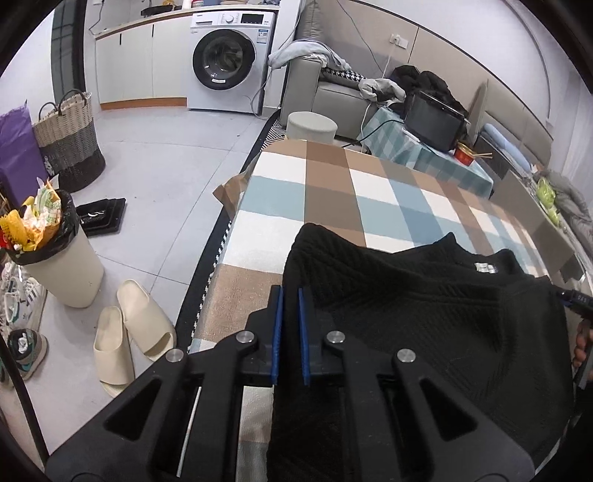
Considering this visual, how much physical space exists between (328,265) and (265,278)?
7.0 centimetres

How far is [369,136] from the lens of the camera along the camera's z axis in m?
1.46

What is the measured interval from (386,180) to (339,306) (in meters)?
0.29

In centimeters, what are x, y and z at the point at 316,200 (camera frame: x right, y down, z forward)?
(3.8, -4.5, 30.8)

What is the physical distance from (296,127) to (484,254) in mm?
1250

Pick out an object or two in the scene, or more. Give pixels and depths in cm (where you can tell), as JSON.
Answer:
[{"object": "full waste bin", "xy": [56, 256]}, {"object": "table", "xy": [333, 192], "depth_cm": 32.8}, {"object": "small white label", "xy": [484, 268]}, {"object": "black knit garment", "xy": [426, 308], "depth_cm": 19.1}]

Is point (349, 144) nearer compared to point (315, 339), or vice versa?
point (315, 339)

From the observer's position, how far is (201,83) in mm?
1712

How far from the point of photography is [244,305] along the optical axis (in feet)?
0.63

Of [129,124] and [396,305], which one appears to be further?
[129,124]

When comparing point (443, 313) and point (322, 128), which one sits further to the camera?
point (322, 128)

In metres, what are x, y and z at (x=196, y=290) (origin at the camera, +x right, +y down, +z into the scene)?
(-0.335, 0.210, 0.772)

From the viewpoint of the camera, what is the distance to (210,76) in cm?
161.4

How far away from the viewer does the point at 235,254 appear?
226 mm

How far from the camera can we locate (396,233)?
29.3 cm

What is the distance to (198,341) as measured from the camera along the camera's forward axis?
0.16 metres

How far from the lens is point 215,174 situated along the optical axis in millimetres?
1268

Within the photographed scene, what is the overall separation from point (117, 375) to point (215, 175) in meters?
1.13
